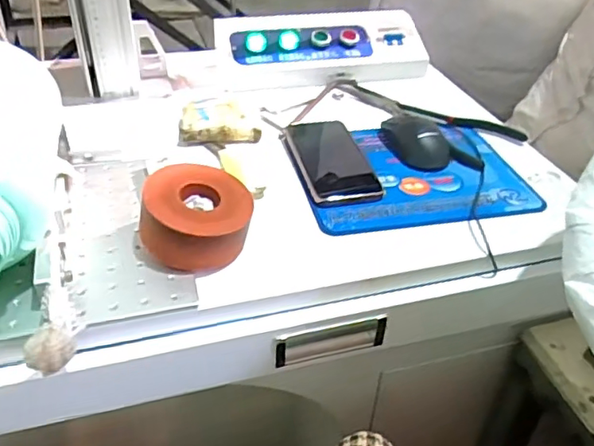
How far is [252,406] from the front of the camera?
101.5cm

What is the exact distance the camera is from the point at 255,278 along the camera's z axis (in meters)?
0.508

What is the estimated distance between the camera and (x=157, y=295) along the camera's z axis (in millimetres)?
478

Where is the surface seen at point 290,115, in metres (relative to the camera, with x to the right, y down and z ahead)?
(-0.009, -0.148, 0.763)

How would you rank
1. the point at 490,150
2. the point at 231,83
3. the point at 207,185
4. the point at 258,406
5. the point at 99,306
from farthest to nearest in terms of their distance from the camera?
the point at 258,406
the point at 231,83
the point at 490,150
the point at 207,185
the point at 99,306

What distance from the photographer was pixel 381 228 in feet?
1.869

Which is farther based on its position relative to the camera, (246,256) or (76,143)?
(76,143)

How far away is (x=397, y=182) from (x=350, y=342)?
0.641ft

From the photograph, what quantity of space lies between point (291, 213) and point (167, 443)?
2.103 ft

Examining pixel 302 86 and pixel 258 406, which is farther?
pixel 258 406

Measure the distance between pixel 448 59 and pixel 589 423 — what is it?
865 mm

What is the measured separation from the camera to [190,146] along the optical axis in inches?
27.09

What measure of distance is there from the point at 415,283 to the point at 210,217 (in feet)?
0.673

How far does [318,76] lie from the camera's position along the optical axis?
82.9 centimetres

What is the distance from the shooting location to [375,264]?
1.737ft

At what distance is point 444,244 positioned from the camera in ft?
1.814

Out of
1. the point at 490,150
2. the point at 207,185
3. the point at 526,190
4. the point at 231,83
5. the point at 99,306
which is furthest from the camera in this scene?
the point at 231,83

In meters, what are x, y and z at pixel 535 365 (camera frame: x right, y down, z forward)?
(0.259, 0.154, 0.599)

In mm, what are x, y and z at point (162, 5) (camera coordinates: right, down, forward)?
(-499, -807, 2077)

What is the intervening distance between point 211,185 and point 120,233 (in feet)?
0.340

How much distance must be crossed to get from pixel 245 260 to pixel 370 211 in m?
0.149

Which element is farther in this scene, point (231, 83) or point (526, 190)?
point (231, 83)

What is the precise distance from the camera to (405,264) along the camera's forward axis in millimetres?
532
